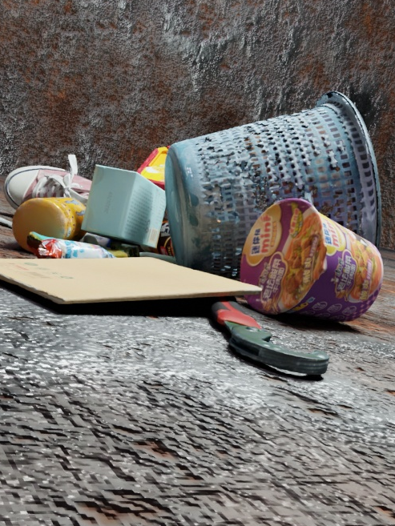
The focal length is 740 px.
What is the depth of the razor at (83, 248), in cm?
75.4
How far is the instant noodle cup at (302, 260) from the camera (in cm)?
69.1
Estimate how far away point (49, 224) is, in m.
0.793
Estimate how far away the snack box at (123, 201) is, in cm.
87.4
